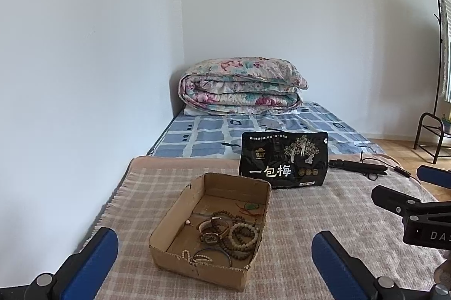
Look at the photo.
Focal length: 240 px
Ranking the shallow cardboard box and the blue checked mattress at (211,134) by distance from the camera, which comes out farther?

The blue checked mattress

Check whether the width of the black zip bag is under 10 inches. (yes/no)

Yes

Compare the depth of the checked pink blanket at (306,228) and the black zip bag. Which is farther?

The black zip bag

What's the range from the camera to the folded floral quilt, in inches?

50.4 inches

